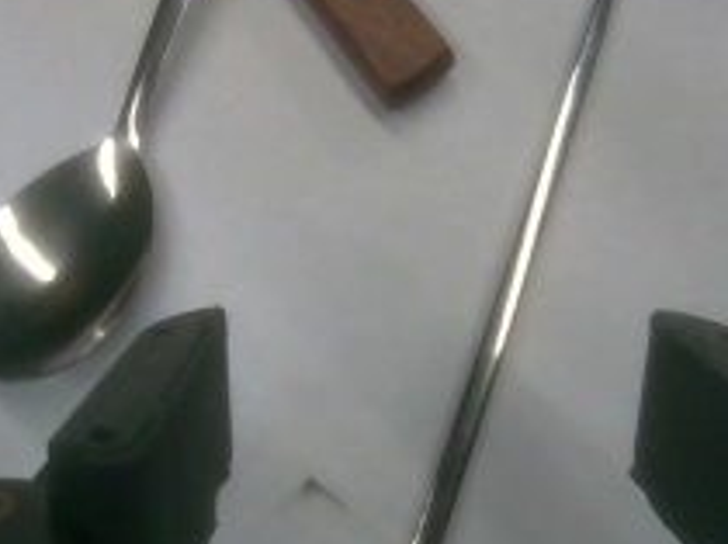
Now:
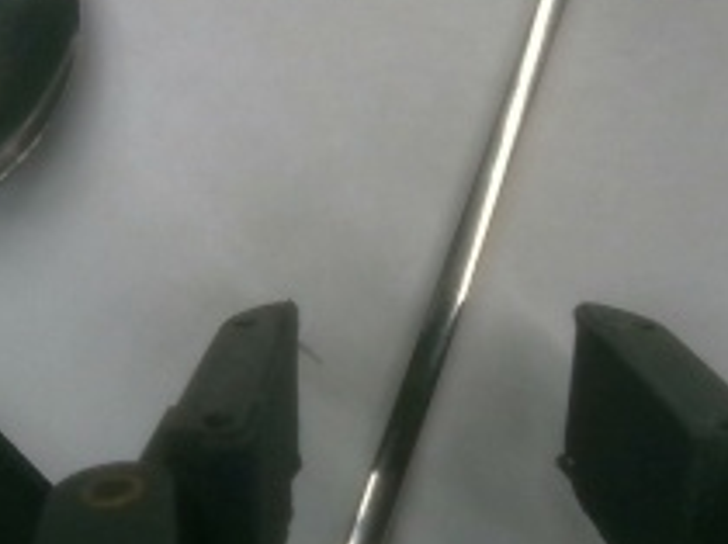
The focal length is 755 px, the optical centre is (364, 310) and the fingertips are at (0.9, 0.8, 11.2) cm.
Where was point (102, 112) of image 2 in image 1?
[168, 298]
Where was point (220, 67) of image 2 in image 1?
[265, 260]
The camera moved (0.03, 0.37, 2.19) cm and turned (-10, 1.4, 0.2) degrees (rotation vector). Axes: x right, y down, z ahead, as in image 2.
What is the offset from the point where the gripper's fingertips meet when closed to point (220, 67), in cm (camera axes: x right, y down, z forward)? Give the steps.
Match in image 1: (265, 260)
Lens distortion: small
Without the rotation = (265, 260) rotated by (10, -1.4, -0.2) degrees = (243, 125)
Disparity in y = 125 - 67 = 58 px
Pixels from centre = 125 - 310 = -185 px
Depth = (focal length × move down - pixels from centre × move ahead) / disparity = (755 × 0.37 - (-185) × 2.19) / 58 = (279.35 - (-405.15)) / 58 = 684.5 / 58 = 11.8 cm
Right of the camera = (x - centre x) × depth / focal length = (220 - 364) × 11.8 / 755 = -2.3 cm
Down from the camera = (y - centre y) × depth / focal length = (67 - 310) × 11.8 / 755 = -3.8 cm
From the fingertips = (right, down, depth) - fingertips = (-2.3, -3.8, 11.8) - (0.9, 0.8, 11.2) = (-3.2, -4.6, 0.6) cm
Would the fingertips close on that exact spot? no
